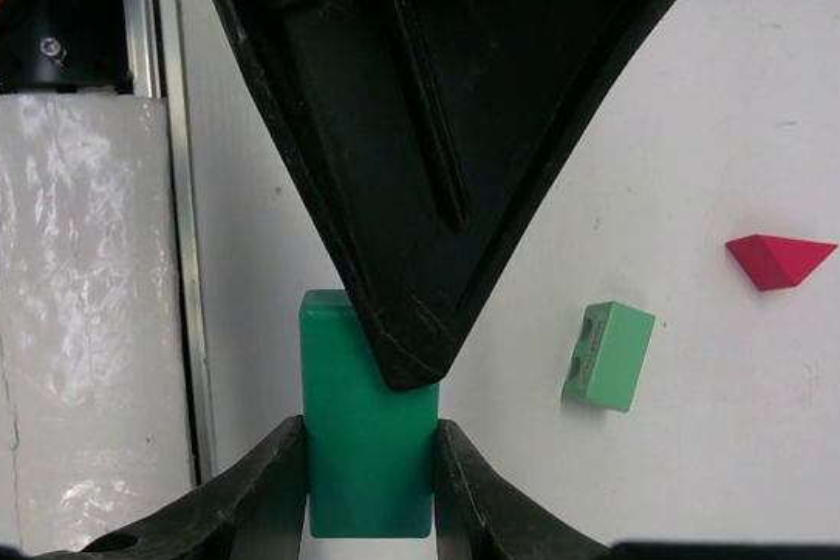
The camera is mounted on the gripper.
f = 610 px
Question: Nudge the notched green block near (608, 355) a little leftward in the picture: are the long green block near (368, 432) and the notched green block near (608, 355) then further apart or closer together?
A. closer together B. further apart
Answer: A. closer together

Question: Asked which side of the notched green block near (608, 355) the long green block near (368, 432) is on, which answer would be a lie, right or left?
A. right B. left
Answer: A. right

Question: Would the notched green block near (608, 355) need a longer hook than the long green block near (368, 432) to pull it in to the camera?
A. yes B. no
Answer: A. yes

